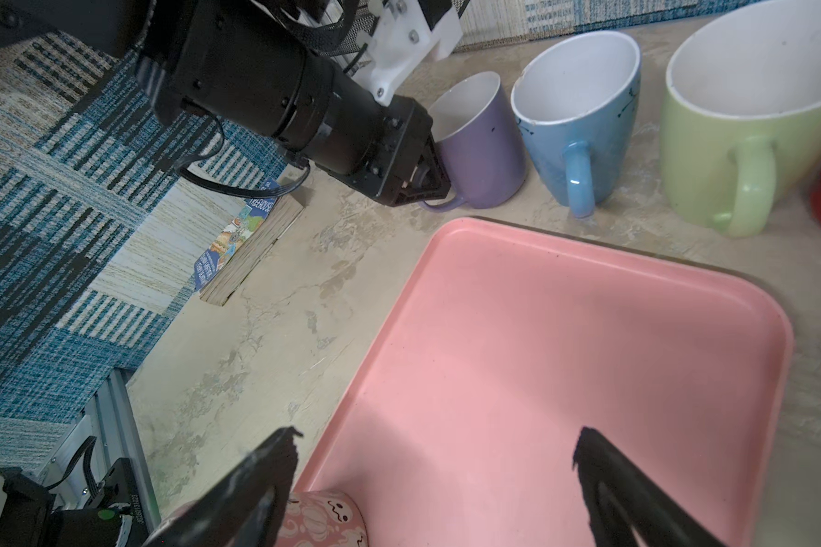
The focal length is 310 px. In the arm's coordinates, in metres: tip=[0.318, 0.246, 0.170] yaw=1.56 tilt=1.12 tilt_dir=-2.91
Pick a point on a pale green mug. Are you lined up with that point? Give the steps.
Pale green mug: pixel (771, 75)
Where the gripper would land if lowered straight down: (533, 474)
Gap right in the image ~ 0.186 m
Gap up in the image ~ 0.179 m
Image right, in the arm's axes = (cos(yaw), sin(yaw)) = (cos(1.56), sin(1.56)) = (0.011, 1.000)
Image up, in the arm's axes = (-sin(yaw), cos(yaw)) = (-1.000, 0.011)
Move = gap right * image right + gap up * image up = 0.186 * (0.011, 1.000) + 0.179 * (-1.000, 0.011) = (-0.177, 0.188) m
Target = tip + move = (0.318, 0.246) + (-0.177, 0.188) = (0.141, 0.434) m
Length of the move = sqrt((-0.177)**2 + 0.188**2) = 0.258 m
Lined up (within 0.02 m)? 0.258 >= 0.02, so no
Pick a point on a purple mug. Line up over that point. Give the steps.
Purple mug: pixel (476, 135)
Where the gripper would land if lowered straight down: (533, 474)
Gap right in the image ~ 0.012 m (as if seen from straight overhead; perspective puts the point's pixel left of the landing spot)
Gap up in the image ~ 0.218 m
Image right, in the arm's axes = (cos(yaw), sin(yaw)) = (cos(1.56), sin(1.56)) = (0.011, 1.000)
Image up, in the arm's axes = (-sin(yaw), cos(yaw)) = (-1.000, 0.011)
Move = gap right * image right + gap up * image up = 0.012 * (0.011, 1.000) + 0.218 * (-1.000, 0.011) = (-0.218, 0.014) m
Target = tip + move = (0.318, 0.246) + (-0.218, 0.014) = (0.100, 0.260) m
Length of the move = sqrt((-0.218)**2 + 0.014**2) = 0.218 m
Already lined up (within 0.02 m)? 0.218 >= 0.02, so no
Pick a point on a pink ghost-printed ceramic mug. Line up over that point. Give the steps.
Pink ghost-printed ceramic mug: pixel (323, 525)
Where the gripper would land if lowered straight down: (533, 474)
Gap right in the image ~ -0.137 m
Gap up in the image ~ -0.025 m
Image right, in the arm's axes = (cos(yaw), sin(yaw)) = (cos(1.56), sin(1.56)) = (0.011, 1.000)
Image up, in the arm's axes = (-sin(yaw), cos(yaw)) = (-1.000, 0.011)
Move = gap right * image right + gap up * image up = -0.137 * (0.011, 1.000) + (-0.025) * (-1.000, 0.011) = (0.023, -0.137) m
Target = tip + move = (0.318, 0.246) + (0.023, -0.137) = (0.341, 0.109) m
Length of the move = sqrt(0.023**2 + (-0.137)**2) = 0.139 m
Already lined up (within 0.02 m)? 0.139 >= 0.02, so no
